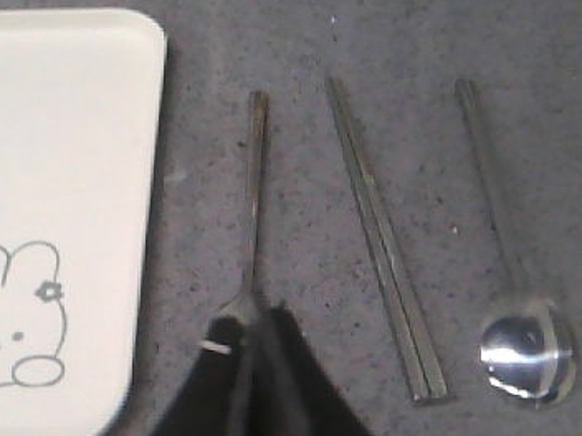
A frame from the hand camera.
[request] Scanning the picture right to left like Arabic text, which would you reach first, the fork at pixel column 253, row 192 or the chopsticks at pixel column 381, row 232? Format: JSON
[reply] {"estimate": "the chopsticks"}
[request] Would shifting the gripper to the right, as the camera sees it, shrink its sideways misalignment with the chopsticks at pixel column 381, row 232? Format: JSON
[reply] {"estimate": "yes"}
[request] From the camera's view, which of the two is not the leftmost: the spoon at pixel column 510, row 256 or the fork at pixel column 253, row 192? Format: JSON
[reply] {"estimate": "the spoon"}
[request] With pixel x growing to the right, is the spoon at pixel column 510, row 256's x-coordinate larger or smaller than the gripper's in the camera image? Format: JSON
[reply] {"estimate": "larger"}
